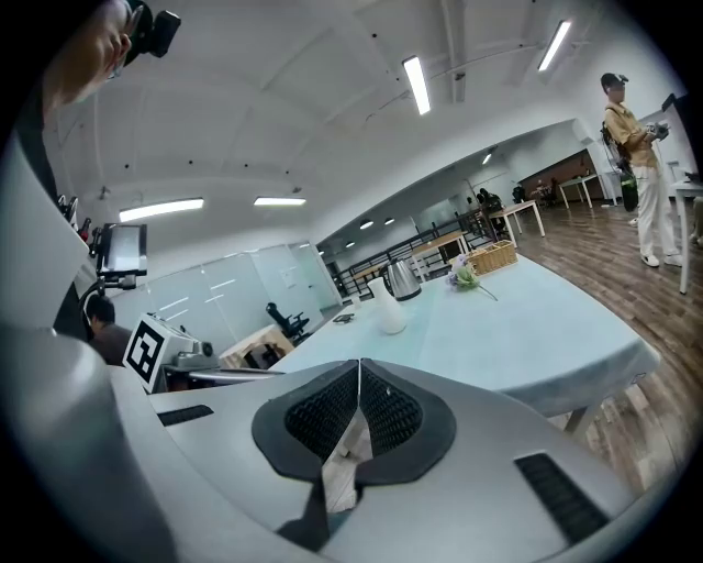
The range from the camera to the vase near x=388, y=310 is 0.5 m.
The range from the camera to point x=492, y=283 is 0.5 m.
The distance from the camera to point x=305, y=254 is 4.7 m.
The camera is separated from the flowers near x=465, y=277 by 0.6 m.
In the comparison between point x=250, y=207 and point x=409, y=212, the closer to the camera is point x=250, y=207.
Seen from the camera, point x=289, y=309 lies at a depth of 3.7 m.
From the camera, point x=425, y=213 is more distant than point x=360, y=179 by 0.6 m.
